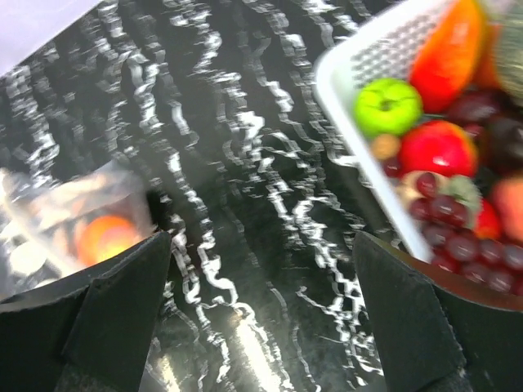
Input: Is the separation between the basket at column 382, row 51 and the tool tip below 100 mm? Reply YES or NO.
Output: NO
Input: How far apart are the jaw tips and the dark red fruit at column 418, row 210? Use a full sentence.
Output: Distance from the claw tips to the dark red fruit at column 418, row 210 is estimated at 169 mm.
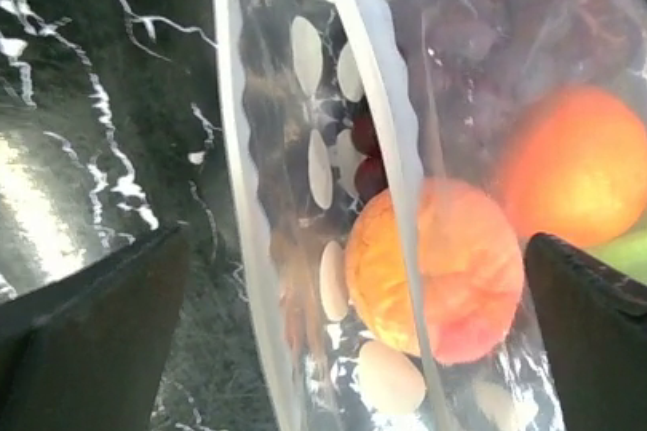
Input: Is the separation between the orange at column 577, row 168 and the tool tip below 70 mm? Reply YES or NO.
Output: NO
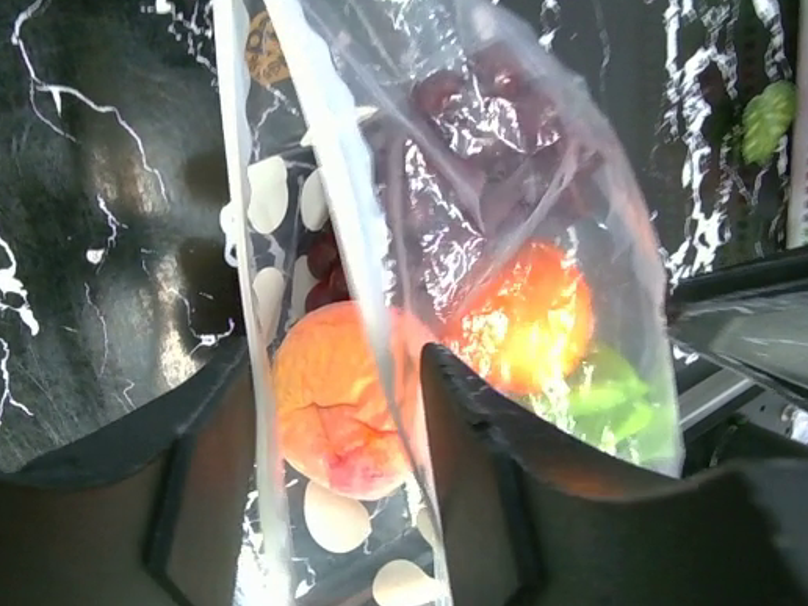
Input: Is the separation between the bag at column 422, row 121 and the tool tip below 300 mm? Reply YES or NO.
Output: YES
